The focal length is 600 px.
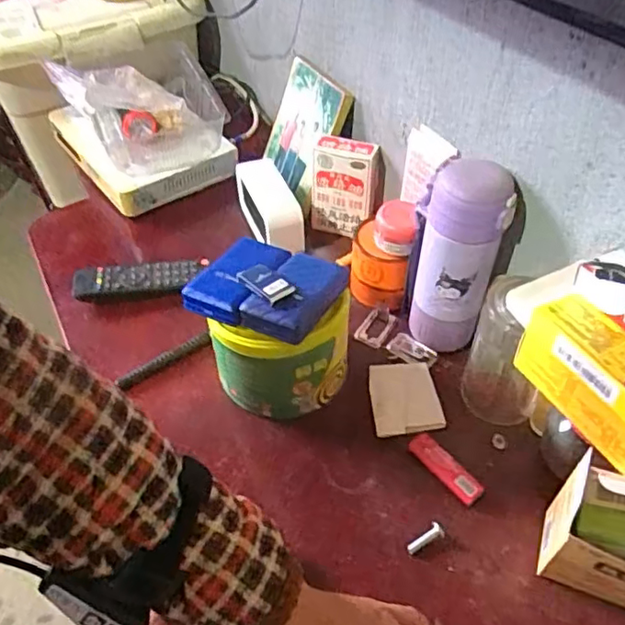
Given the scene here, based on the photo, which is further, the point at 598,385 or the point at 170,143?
the point at 170,143

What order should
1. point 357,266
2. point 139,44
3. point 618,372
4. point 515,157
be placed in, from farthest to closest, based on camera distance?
point 139,44 > point 357,266 > point 515,157 > point 618,372

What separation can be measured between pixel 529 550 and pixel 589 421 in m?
0.14

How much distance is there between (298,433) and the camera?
59.5cm

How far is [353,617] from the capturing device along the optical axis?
0.40 metres

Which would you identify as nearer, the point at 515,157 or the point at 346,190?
the point at 515,157

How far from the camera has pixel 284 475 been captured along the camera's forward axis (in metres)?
0.56

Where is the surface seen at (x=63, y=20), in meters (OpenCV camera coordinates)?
(-0.415, -0.487, 1.008)

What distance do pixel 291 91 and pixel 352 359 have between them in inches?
15.46

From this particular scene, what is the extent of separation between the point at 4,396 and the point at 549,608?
43.6 centimetres

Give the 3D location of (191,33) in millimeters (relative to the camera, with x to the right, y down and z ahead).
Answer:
(-219, -505, 1091)

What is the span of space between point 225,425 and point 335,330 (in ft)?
0.48

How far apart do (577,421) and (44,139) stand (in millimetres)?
951

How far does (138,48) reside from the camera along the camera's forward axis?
3.131ft

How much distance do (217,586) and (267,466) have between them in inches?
8.57

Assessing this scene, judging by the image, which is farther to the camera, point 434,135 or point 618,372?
point 434,135

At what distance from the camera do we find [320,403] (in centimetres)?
60.8

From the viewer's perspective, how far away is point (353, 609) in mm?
407

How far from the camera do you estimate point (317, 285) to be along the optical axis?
0.54m

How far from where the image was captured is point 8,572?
1.19 meters

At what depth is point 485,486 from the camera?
1.810 feet

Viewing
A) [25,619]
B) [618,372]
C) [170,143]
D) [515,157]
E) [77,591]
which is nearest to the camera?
[77,591]

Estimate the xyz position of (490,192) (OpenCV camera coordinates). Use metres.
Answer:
(0.151, -0.102, 0.512)
